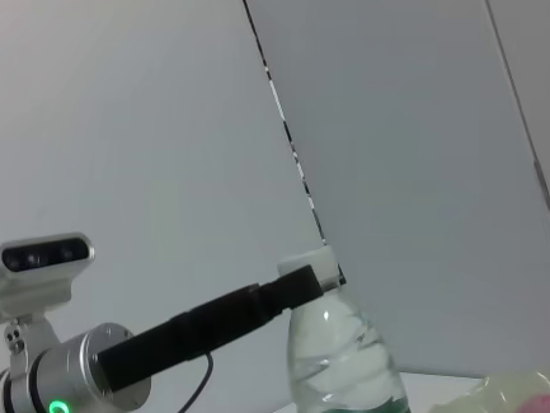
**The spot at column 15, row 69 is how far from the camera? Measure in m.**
That's 0.895 meters.

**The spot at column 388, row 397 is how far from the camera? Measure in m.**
That's 0.414 meters.

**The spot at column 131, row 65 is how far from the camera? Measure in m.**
That's 0.950 meters.

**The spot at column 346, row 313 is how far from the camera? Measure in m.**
That's 0.428 meters.

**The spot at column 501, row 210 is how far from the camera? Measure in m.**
That's 0.725 meters.

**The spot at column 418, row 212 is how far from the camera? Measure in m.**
That's 0.834 meters.

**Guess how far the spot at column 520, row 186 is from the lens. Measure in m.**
The depth is 0.696 meters.

